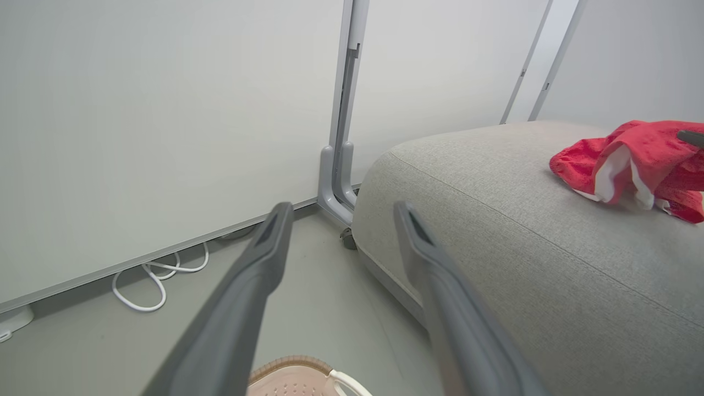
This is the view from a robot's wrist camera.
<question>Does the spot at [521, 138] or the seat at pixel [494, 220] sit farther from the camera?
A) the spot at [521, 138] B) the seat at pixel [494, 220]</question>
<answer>A) the spot at [521, 138]</answer>
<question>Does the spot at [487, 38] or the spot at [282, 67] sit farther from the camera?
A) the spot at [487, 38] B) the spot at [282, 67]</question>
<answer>A) the spot at [487, 38]</answer>
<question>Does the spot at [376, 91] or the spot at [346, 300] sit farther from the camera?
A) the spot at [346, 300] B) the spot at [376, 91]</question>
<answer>B) the spot at [376, 91]</answer>
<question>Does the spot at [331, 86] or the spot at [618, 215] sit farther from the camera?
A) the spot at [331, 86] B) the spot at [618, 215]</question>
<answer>A) the spot at [331, 86]</answer>
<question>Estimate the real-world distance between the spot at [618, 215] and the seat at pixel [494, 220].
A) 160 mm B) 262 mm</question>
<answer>A) 160 mm</answer>
